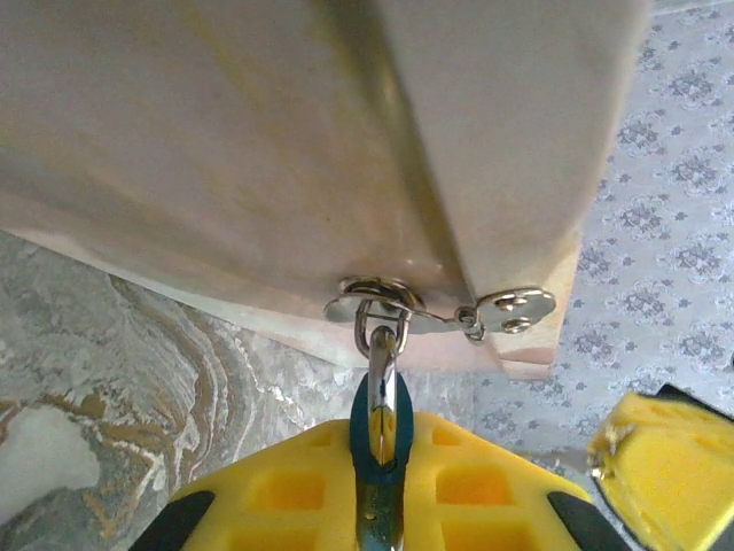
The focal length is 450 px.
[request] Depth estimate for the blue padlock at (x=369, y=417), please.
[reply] Estimated at 7.8 centimetres.
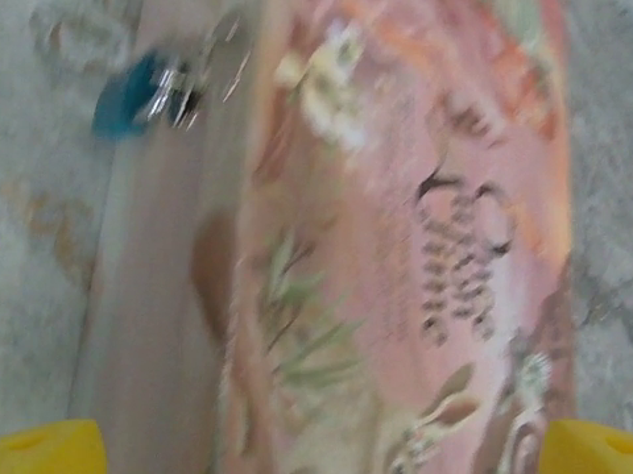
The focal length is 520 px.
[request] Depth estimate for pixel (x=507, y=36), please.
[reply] Estimated at 20.2 centimetres.
